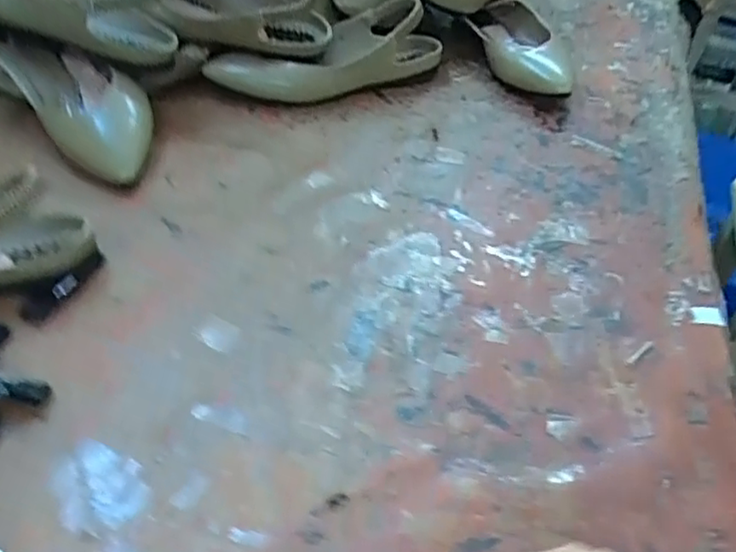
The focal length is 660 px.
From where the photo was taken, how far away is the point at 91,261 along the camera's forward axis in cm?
48.2

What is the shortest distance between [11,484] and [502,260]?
36.4 cm

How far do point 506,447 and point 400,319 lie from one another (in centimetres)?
11.8

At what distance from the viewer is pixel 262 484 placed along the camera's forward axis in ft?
1.24

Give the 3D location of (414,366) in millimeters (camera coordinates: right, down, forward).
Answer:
(31, 61, 442)

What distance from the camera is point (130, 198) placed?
0.55 m

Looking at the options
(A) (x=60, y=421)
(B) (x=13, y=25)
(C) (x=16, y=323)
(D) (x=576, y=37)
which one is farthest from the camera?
(D) (x=576, y=37)

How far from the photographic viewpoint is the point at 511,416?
0.42 m

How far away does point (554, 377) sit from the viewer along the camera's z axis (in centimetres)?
44.1

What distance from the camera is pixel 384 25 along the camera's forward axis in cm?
71.5

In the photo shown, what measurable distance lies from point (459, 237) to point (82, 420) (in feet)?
1.01

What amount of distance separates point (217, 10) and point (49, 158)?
22.7cm

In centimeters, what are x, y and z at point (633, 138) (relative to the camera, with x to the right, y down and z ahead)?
(25.8, -13.4, 63.5)

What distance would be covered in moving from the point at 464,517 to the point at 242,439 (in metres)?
0.14

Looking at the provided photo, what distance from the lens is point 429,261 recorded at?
51.5 centimetres

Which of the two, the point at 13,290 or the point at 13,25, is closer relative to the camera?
the point at 13,290

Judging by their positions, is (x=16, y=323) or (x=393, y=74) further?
(x=393, y=74)

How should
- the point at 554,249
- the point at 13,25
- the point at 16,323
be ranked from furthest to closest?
1. the point at 13,25
2. the point at 554,249
3. the point at 16,323

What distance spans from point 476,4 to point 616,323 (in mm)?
459

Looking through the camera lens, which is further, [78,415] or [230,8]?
[230,8]

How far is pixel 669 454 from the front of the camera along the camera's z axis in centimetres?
40.0

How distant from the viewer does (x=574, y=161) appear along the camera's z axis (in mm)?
612

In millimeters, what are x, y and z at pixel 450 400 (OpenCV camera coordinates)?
(53, 81, 422)
